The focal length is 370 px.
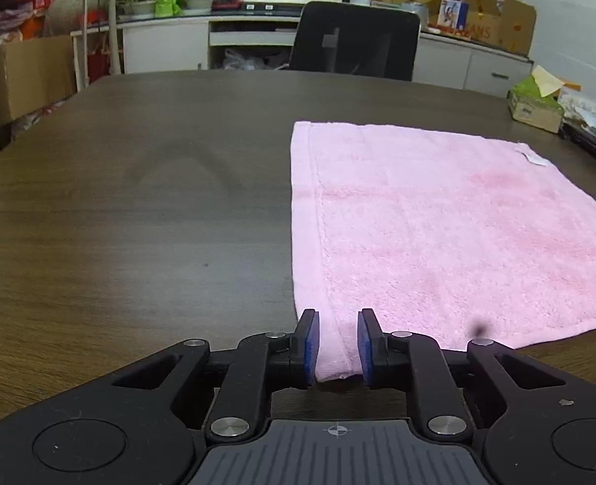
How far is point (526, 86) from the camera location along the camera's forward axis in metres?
0.59

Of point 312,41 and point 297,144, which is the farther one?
point 312,41

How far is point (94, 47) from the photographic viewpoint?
1.47 meters

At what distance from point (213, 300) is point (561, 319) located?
0.703 ft

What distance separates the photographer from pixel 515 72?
1560 millimetres

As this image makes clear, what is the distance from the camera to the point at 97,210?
262 millimetres

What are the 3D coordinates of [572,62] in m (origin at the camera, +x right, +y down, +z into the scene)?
(1.293, -0.868, 1.246)

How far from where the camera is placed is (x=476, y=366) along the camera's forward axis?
82 millimetres

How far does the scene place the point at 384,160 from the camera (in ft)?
1.12

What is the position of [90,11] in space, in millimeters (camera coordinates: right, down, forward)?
(-1057, -1094, 1318)

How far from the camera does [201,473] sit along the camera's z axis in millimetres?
53

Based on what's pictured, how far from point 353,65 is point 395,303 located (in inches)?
47.49

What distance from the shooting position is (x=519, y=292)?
20.6 centimetres

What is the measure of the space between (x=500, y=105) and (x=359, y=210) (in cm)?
57.8

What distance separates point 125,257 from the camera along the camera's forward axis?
0.726 ft

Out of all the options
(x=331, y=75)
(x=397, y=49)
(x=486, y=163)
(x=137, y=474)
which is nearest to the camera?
(x=137, y=474)

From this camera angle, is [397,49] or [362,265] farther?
[397,49]

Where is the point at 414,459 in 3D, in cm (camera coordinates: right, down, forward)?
(1.8, 3.7, 5.2)

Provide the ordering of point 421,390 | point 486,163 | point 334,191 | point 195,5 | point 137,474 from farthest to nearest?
point 195,5 > point 486,163 > point 334,191 > point 421,390 > point 137,474

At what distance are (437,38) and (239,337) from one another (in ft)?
5.86

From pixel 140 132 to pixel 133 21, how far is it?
1.43 metres

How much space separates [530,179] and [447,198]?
14.3 cm

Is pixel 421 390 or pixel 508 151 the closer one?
pixel 421 390
